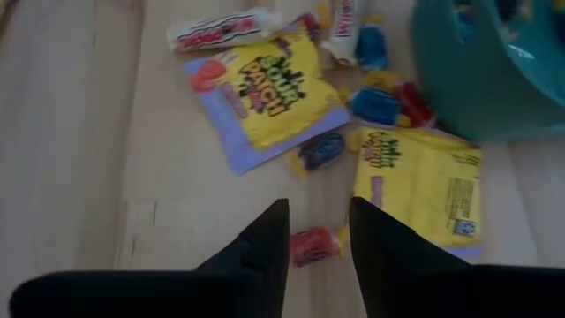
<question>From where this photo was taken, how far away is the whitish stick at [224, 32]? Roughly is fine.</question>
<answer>approx. 18 centimetres</answer>
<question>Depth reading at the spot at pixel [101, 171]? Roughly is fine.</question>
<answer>approx. 17 centimetres</answer>
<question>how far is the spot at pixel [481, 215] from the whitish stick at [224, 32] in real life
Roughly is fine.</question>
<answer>approx. 20 centimetres</answer>
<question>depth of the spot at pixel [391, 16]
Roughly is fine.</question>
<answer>approx. 22 centimetres</answer>
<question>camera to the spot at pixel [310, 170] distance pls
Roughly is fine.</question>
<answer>approx. 18 centimetres</answer>
